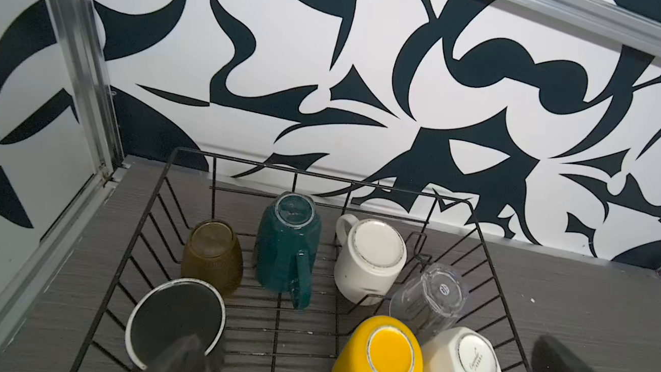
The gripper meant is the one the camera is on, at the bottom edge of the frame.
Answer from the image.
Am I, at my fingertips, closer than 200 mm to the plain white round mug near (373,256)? nope
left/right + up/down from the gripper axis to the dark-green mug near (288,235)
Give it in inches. Aligning the claw with the dark-green mug near (288,235) in gripper coordinates takes 3.2 in to the left and 6.0 in down.
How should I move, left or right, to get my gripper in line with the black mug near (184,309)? Looks like left.
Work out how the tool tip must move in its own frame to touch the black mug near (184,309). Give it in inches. The fingertips will meet the black mug near (184,309) after a gripper-frame move of 6.5 in to the left, 6.5 in down and 6.4 in forward.
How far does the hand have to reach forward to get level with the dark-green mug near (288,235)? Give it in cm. About 25.1 cm, forward only.
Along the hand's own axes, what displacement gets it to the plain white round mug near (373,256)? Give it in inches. It's 0.6 in to the right, 8.0 in down and 10.8 in forward in the gripper's frame.
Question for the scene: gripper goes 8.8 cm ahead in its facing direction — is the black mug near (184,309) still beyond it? yep
